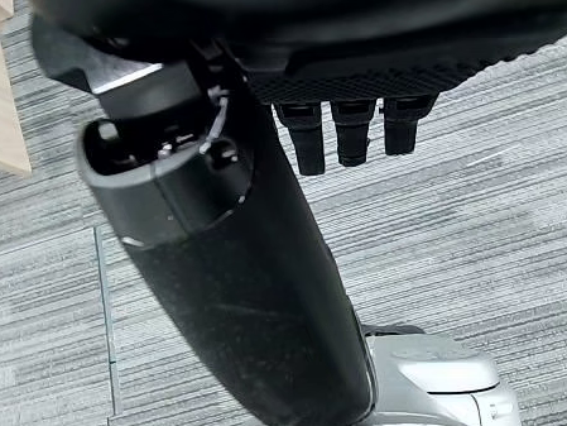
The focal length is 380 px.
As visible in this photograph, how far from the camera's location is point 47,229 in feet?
2.38

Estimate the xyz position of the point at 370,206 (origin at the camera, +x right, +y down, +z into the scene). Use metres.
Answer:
(0.141, -0.011, 0.606)

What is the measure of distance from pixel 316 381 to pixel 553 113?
2.121 ft

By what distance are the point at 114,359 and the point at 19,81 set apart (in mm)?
590

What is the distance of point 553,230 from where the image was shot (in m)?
0.54

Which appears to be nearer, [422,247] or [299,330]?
[299,330]

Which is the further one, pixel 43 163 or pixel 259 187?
pixel 43 163

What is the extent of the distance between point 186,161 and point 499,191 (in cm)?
61.1

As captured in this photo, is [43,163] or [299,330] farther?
[43,163]

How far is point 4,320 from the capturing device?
0.72 m

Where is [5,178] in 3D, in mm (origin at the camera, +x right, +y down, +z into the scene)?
(-537, -68, 769)

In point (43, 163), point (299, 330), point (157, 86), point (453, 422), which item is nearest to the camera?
point (157, 86)

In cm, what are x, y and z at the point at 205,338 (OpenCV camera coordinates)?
(-1.8, 2.9, 9.2)

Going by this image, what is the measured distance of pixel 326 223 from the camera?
0.62m

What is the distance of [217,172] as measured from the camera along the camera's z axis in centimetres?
6.8

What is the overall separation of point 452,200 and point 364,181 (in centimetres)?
14.0

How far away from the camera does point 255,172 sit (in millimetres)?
74

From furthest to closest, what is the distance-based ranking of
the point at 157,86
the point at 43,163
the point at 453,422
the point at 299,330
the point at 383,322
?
1. the point at 43,163
2. the point at 383,322
3. the point at 453,422
4. the point at 299,330
5. the point at 157,86

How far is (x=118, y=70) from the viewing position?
6.3cm

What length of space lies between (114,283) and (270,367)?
25.57 inches

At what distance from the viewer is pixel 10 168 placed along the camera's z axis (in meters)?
0.73

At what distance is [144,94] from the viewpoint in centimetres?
6.4

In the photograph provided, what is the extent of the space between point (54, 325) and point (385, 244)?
0.58 metres
